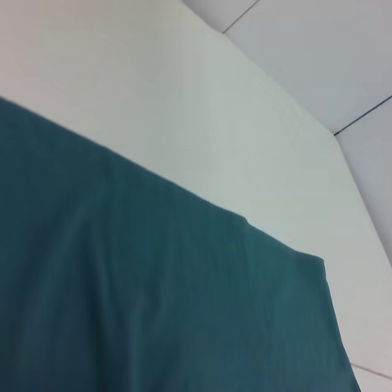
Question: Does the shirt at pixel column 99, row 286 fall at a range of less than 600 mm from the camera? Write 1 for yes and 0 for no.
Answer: 1

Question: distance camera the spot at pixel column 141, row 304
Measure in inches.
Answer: It's about 14.7 in away.

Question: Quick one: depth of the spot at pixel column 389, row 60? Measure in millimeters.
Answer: I'd say 957 mm.

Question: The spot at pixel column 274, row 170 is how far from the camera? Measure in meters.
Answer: Somewhere near 0.723 m.

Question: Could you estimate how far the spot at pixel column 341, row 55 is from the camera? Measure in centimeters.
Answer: Approximately 93.4 cm.

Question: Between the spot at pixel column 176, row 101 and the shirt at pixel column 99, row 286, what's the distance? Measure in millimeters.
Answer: Around 317 mm, point to point.

